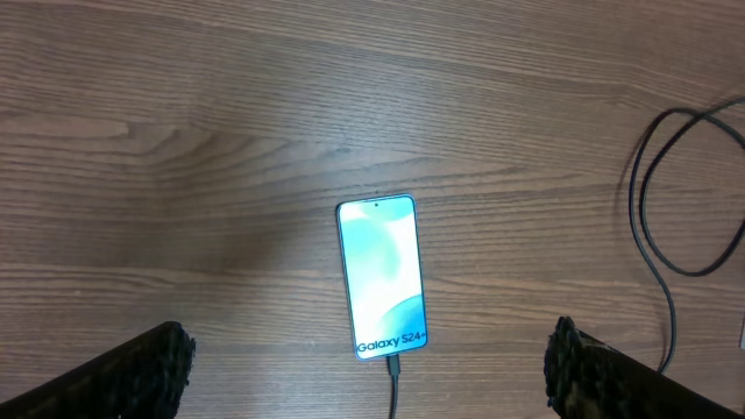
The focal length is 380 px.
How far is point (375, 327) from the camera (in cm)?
37.5
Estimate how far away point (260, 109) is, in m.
0.335
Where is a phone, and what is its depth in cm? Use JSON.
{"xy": [376, 220], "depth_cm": 36.1}
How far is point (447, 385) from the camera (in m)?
0.411
